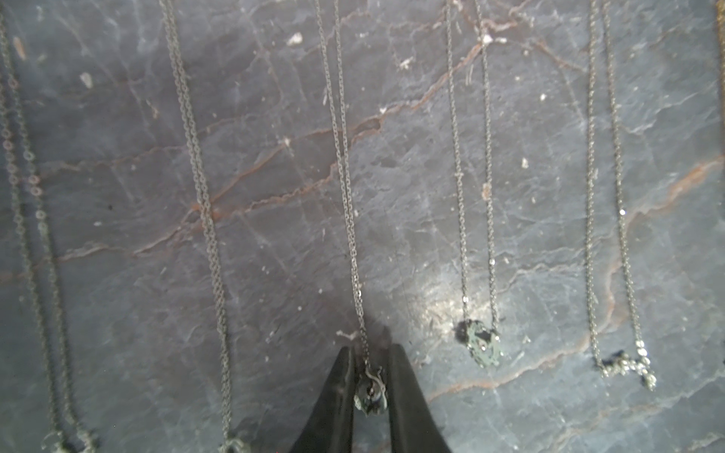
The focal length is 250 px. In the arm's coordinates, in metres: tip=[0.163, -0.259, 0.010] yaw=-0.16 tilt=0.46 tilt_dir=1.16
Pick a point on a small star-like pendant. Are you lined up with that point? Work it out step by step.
Small star-like pendant: pixel (482, 338)
Going straight down, the gripper lands at: (365, 358)
Offset right in the image ≈ 0.047 m
Offset up in the image ≈ 0.006 m
Image right, in the arm's axes = (cos(yaw), sin(yaw)) = (cos(-0.16), sin(-0.16)) = (0.987, -0.159)
Image up, in the arm's axes = (-sin(yaw), cos(yaw)) = (0.159, 0.987)
Move = offset right × image right + offset up × image up = 0.047 × (0.987, -0.159) + 0.006 × (0.159, 0.987) = (0.047, -0.002) m
New position = tip + move = (0.163, -0.259) + (0.047, -0.002) = (0.210, -0.261) m
Length of the move = √(0.047² + (-0.002)²) = 0.047 m
Lined up (within 0.02 m)? 0.047 ≥ 0.02, so no
